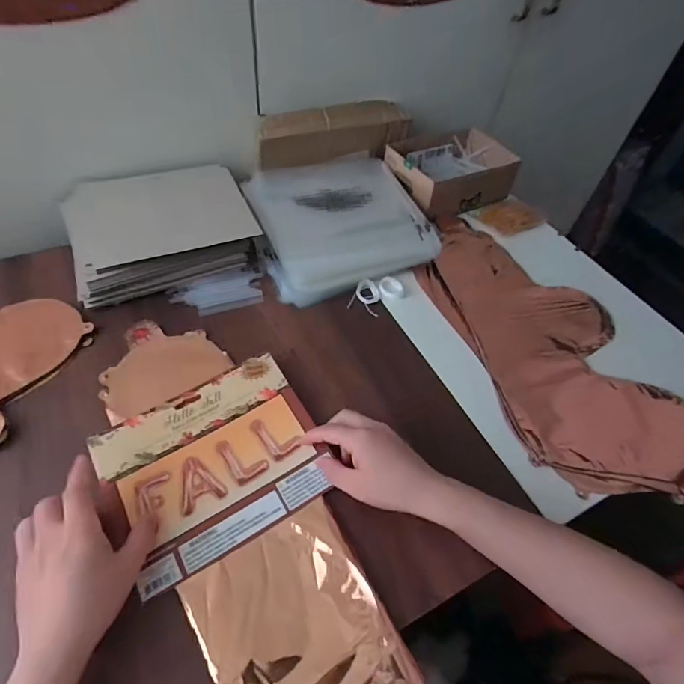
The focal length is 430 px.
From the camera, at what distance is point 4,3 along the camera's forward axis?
0.430m

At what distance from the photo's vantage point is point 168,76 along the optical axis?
2.655 ft

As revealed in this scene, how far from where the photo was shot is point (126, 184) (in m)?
0.571

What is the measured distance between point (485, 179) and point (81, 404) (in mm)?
619

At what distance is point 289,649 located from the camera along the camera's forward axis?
32.1 cm

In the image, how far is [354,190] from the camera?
0.625 meters

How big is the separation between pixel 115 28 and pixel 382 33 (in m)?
0.462

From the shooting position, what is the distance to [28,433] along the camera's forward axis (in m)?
0.408

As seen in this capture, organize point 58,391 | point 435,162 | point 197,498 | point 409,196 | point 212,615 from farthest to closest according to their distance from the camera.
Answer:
1. point 435,162
2. point 409,196
3. point 58,391
4. point 197,498
5. point 212,615

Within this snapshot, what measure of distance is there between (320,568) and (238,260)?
0.373 meters

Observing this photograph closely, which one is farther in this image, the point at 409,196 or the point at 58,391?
the point at 409,196

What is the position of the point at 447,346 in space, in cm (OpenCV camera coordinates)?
(12.9, 0.6, 52.3)

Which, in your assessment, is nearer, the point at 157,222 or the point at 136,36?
the point at 157,222

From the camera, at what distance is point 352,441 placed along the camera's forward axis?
370mm

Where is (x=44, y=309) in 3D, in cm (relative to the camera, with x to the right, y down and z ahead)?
(-34.4, -3.8, 49.3)

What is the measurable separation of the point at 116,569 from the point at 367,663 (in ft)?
0.656

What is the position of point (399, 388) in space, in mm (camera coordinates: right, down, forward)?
(64, 51, 475)

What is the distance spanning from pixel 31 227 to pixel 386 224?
2.155 ft

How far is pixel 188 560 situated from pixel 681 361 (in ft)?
2.315

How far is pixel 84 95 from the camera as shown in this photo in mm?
773

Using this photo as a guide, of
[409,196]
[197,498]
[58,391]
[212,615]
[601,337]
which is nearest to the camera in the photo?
[212,615]

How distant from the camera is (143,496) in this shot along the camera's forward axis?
0.378 meters

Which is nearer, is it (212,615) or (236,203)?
(212,615)
